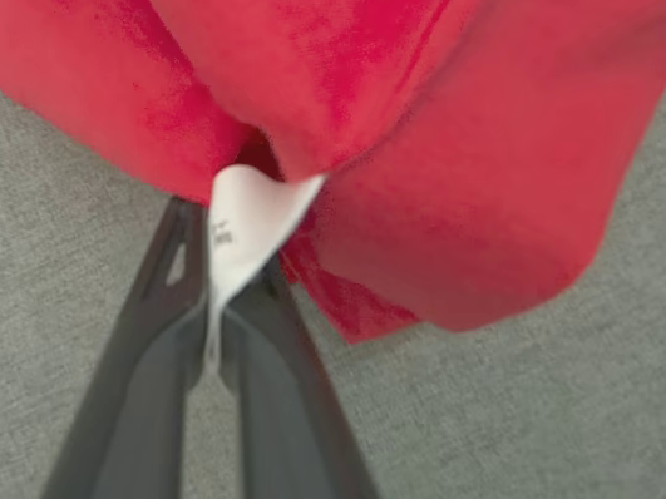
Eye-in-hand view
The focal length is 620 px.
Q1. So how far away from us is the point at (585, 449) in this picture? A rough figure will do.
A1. About 17 cm.

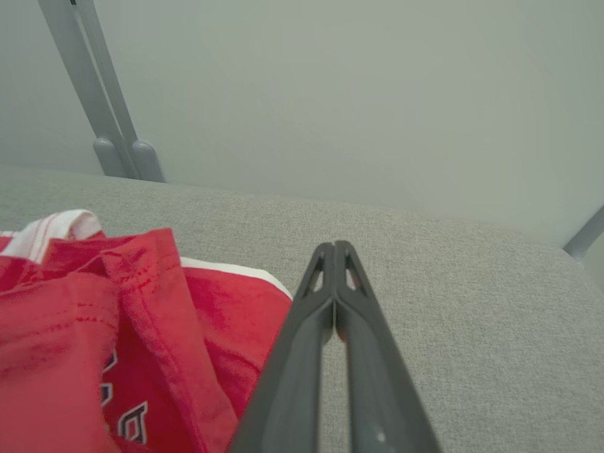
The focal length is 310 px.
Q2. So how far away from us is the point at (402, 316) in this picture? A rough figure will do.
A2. About 23 cm.

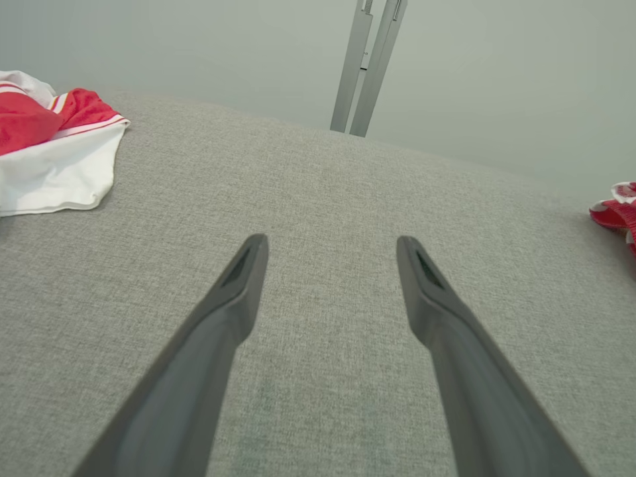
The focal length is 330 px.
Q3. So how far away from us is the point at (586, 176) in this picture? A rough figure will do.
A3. About 72 cm.

